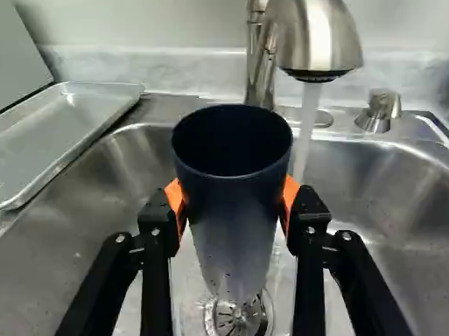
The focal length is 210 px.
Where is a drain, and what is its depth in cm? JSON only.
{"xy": [229, 322], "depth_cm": 33.9}
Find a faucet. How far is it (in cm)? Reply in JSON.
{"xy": [302, 26], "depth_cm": 12.8}
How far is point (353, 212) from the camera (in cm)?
40.3
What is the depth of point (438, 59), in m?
0.364
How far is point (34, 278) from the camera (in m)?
0.260
